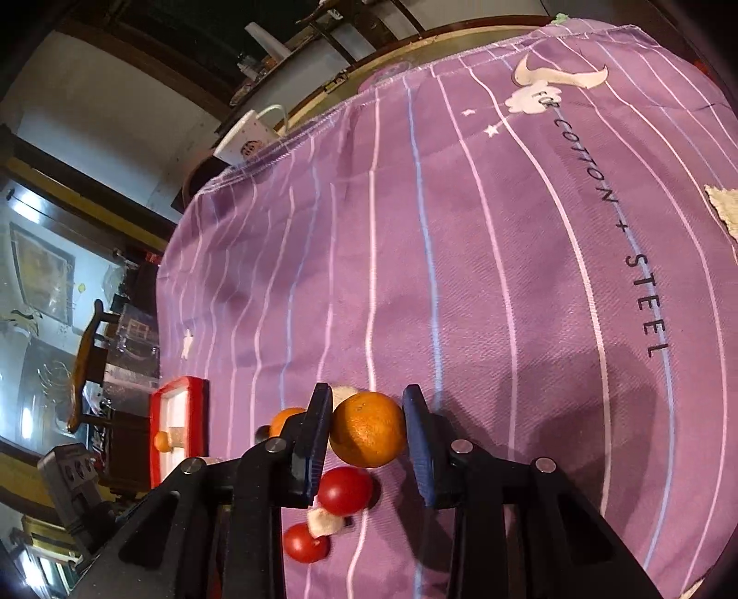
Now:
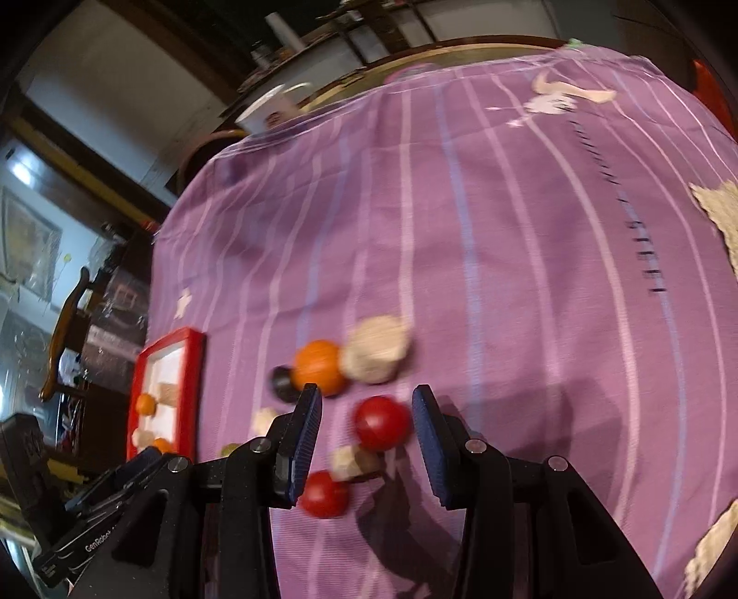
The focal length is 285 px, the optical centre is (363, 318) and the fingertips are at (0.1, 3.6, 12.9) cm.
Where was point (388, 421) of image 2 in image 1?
[353, 490]
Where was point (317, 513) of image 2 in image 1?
[299, 559]
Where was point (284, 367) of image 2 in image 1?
[270, 427]
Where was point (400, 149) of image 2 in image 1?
[369, 177]
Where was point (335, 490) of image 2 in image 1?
[315, 542]
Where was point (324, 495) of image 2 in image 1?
[303, 546]
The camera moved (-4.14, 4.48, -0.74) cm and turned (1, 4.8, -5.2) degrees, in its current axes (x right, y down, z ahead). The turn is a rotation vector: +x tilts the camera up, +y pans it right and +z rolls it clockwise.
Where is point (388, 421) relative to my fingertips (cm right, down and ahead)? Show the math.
In image 1: (353, 490)
Lens distortion: too large to triangulate
Estimated depth ≈ 13.6 cm
Right of the camera ≈ 1.3 cm
Down from the camera ≈ 5.2 cm
From the fingertips = (right, down, depth) - fingertips = (1.3, 5.2, 13.6) - (0.1, 3.6, 12.9) = (1.2, 1.6, 0.7) cm
Between the fingers? maybe
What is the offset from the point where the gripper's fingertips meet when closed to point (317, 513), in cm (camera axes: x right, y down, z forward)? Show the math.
In image 1: (299, 559)
Lens distortion: too large to triangulate
Estimated depth ≈ 13.5 cm
Right of the camera ≈ -2.7 cm
Down from the camera ≈ 11.3 cm
From the fingertips = (right, down, depth) - fingertips = (-2.7, 11.3, 13.5) - (0.1, 3.6, 12.9) = (-2.8, 7.7, 0.6) cm
Between the fingers? no
